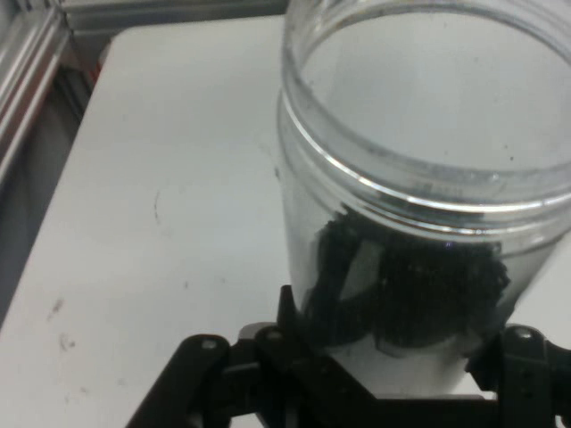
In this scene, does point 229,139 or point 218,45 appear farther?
point 218,45

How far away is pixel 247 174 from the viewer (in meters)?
0.508

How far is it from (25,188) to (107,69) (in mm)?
259

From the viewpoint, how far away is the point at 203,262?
44.8 centimetres

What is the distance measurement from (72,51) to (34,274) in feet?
1.660

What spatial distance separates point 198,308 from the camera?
0.421m

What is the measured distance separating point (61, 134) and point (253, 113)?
492mm

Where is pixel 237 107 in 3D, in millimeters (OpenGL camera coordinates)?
(-50, 112, -569)

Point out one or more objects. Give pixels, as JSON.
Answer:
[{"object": "jar", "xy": [419, 196]}]

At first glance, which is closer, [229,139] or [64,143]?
[229,139]

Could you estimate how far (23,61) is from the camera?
0.734 m

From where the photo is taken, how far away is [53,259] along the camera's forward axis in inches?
18.33

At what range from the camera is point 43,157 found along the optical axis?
838 mm

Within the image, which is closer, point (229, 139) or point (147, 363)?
point (147, 363)

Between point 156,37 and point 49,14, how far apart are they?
0.236 metres

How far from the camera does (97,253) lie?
1.526 ft

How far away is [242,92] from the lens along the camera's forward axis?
22.98 inches

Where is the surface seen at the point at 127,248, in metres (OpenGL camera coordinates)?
(-0.136, -0.030, -0.466)
